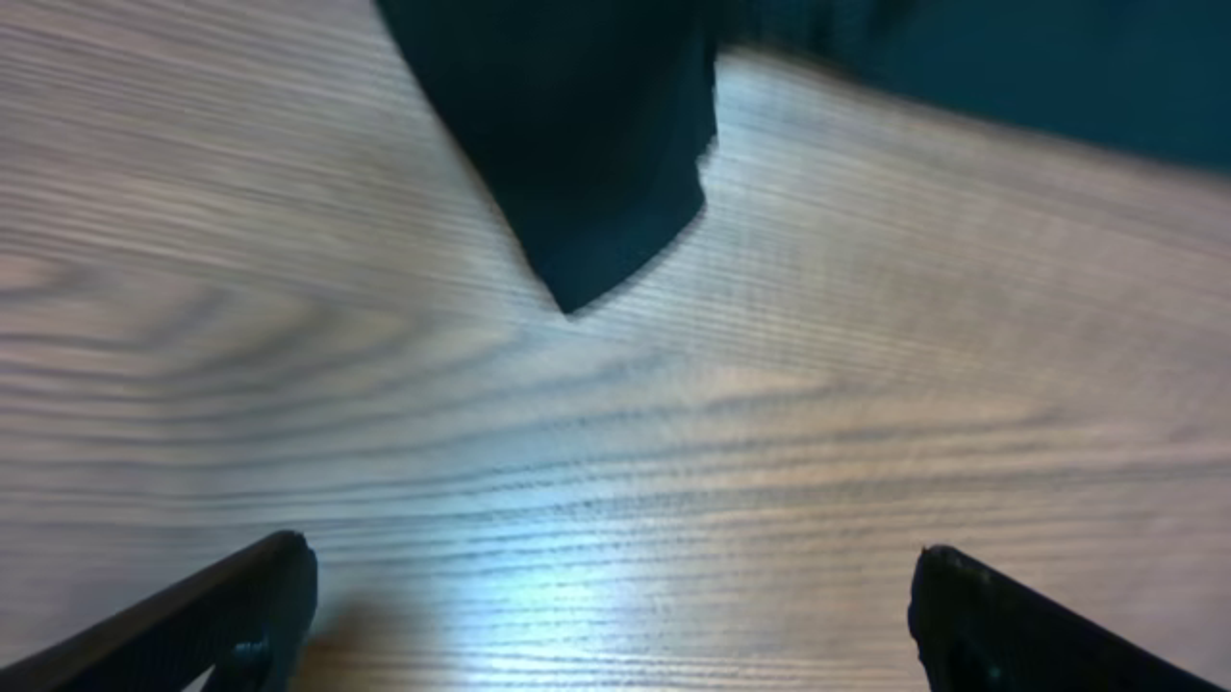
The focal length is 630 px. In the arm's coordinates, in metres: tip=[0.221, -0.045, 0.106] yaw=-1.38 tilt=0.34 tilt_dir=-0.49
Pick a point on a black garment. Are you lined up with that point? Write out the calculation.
Black garment: at (566, 83)
Spot straight below the gripper: (536, 376)
Offset right in the picture ≈ 0.010 m
Offset up in the picture ≈ 0.094 m
Picture right, in the arm's axes = (cos(yaw), sin(yaw)) = (cos(-1.38), sin(-1.38)) = (0.190, -0.982)
Picture up, in the arm's axes = (-sin(yaw), cos(yaw)) = (0.982, 0.190)
Move = offset right * picture right + offset up * picture up = 0.010 * (0.190, -0.982) + 0.094 * (0.982, 0.190) = (0.094, 0.008) m
Target = tip + move = (0.221, -0.045) + (0.094, 0.008) = (0.315, -0.037) m
Distance to move = sqrt(0.094^2 + 0.008^2) = 0.094 m
Lined up (within 0.02 m)? 0.094 >= 0.02, so no
